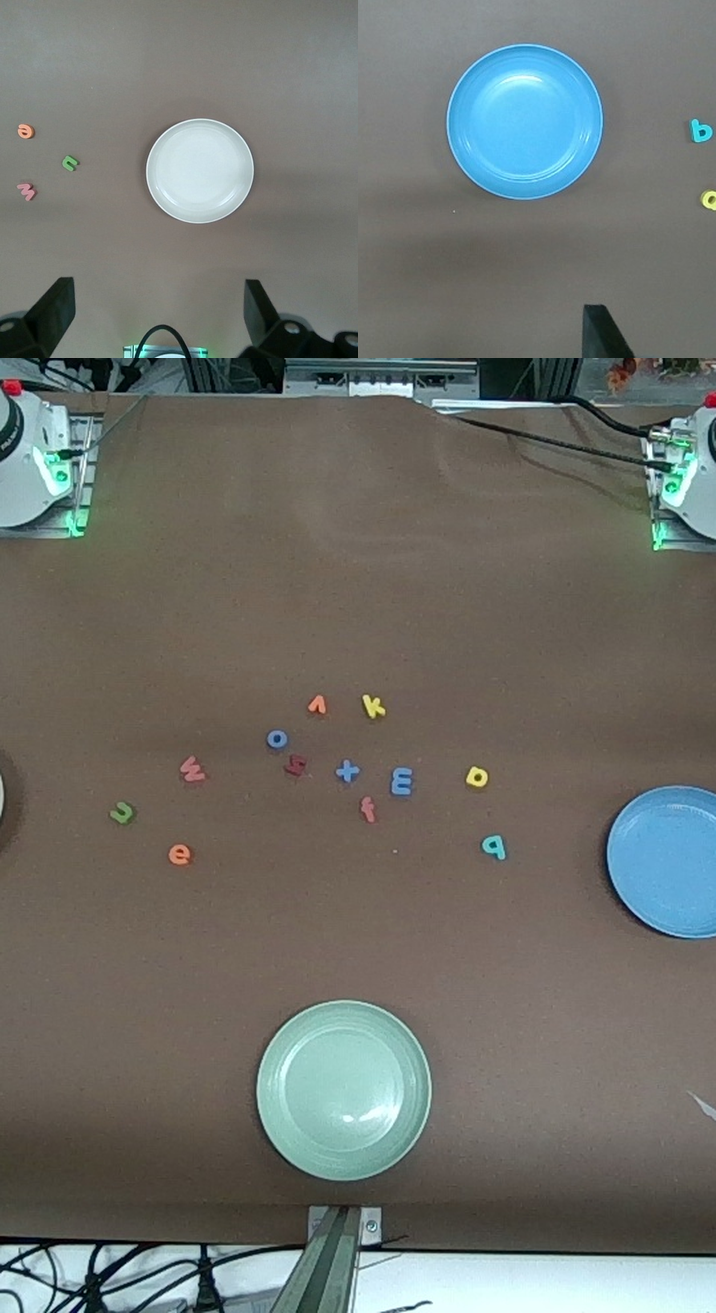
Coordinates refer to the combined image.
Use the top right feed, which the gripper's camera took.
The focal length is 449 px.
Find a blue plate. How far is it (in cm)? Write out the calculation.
Position in the image: (523, 121)
Endpoints: (446, 121), (603, 121)
Size in pixels = 603 - 446 = 157 px
Physical size ≈ 19.8 cm
Distance from the camera = focal length × physical size / size in pixels = 449 × 19.8 / 157 = 56.6 cm
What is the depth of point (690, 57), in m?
0.577
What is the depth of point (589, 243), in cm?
61.4
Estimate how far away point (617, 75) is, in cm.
58.1
